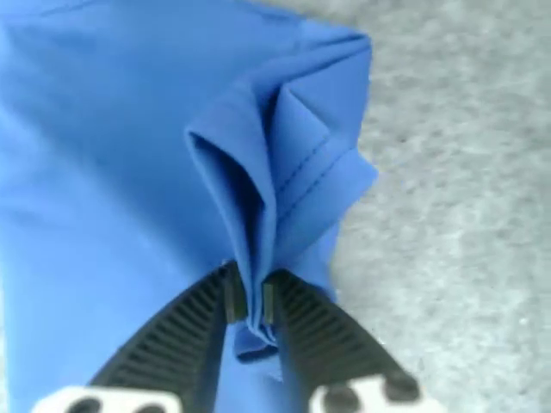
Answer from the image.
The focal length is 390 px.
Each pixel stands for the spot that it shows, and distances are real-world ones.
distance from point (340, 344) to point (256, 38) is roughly 10 cm
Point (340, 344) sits 9 cm from the camera.
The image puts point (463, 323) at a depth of 16 cm.
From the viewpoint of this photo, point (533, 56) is 14 cm away.
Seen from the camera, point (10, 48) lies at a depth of 14 cm.
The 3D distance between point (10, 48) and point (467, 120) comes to 17 cm.
